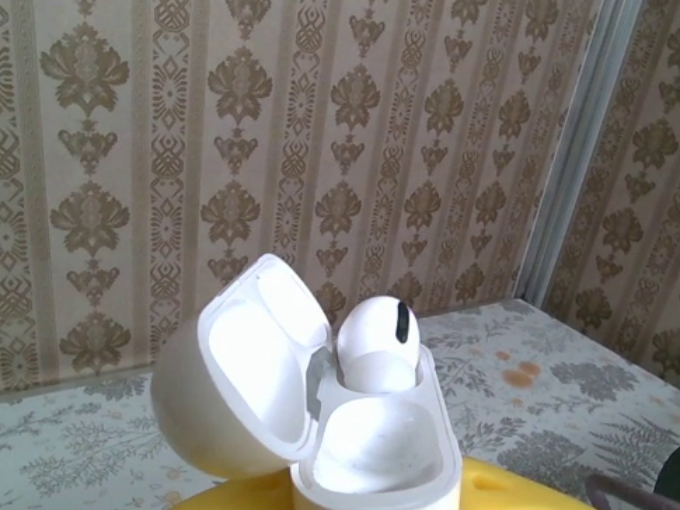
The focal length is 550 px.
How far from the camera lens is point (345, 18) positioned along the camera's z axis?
0.60 meters

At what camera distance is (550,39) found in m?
0.78

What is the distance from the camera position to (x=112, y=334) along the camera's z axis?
0.59 meters

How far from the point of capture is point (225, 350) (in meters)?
0.07

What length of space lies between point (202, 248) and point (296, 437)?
1.844ft

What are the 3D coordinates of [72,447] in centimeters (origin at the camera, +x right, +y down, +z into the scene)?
(-22.9, 16.5, 46.6)

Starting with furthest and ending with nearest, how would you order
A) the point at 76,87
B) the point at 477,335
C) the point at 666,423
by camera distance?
the point at 477,335 → the point at 666,423 → the point at 76,87

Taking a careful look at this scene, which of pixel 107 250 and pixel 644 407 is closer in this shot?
pixel 107 250

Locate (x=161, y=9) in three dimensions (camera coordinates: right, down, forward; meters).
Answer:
(-0.157, -0.217, 0.500)

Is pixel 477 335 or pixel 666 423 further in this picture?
pixel 477 335

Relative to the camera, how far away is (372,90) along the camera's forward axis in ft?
2.13

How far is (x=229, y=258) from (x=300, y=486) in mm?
582

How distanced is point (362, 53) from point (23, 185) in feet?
1.21

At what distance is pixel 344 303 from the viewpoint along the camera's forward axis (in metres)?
0.76

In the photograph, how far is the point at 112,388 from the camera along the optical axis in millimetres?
547

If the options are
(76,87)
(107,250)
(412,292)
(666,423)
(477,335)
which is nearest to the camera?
(76,87)

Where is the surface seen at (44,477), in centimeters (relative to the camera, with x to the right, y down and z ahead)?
(-23.6, 17.7, 43.3)

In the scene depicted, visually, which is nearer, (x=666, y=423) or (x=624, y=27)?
(x=666, y=423)

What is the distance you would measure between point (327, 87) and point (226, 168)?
0.474 ft

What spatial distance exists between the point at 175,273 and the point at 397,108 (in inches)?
12.93

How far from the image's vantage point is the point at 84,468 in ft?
1.46

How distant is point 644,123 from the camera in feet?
2.60

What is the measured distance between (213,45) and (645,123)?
62.5 cm
